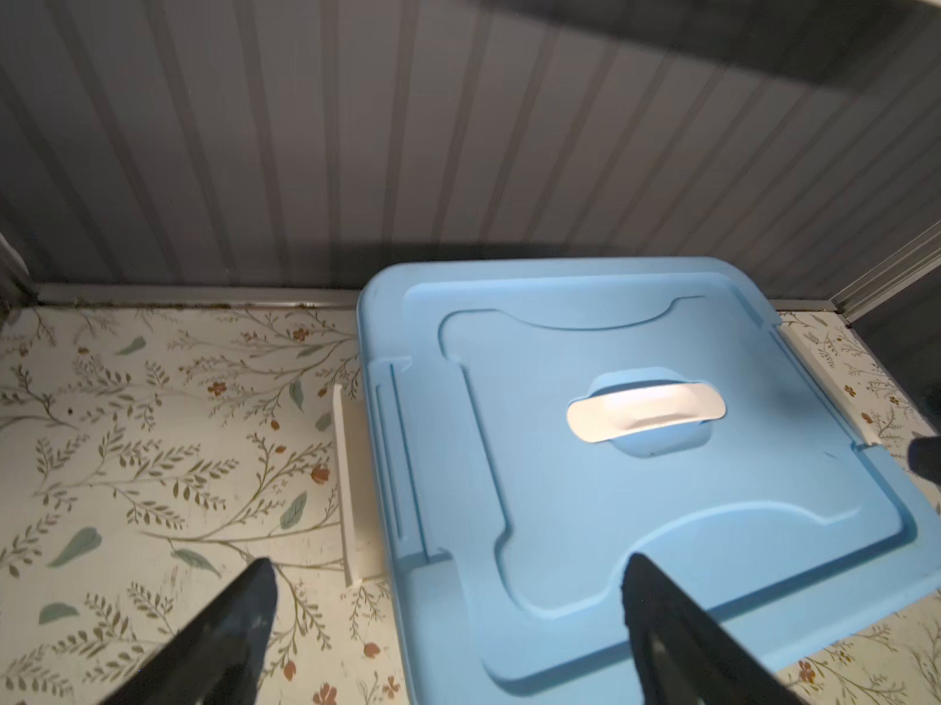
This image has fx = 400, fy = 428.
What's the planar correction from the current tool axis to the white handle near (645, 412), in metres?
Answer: Right 0.120 m, down 0.048 m.
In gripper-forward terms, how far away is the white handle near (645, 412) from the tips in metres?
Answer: ~0.134 m.
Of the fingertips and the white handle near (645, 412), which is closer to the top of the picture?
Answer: The white handle near (645, 412).
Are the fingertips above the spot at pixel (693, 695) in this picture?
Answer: Yes.
